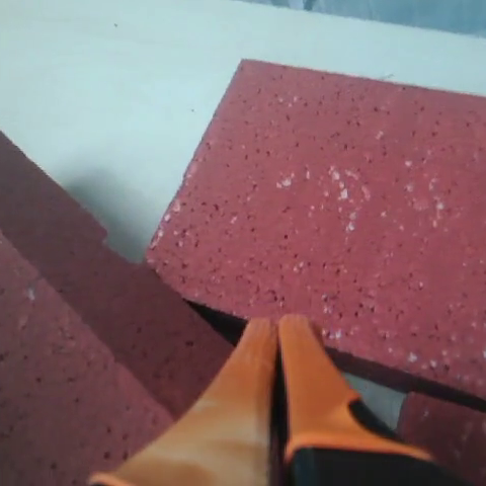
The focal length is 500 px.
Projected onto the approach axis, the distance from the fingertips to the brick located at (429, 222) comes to 6.9 centimetres.
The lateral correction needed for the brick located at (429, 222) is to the right.
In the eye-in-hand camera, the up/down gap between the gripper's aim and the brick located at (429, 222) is 0.8 centimetres up.
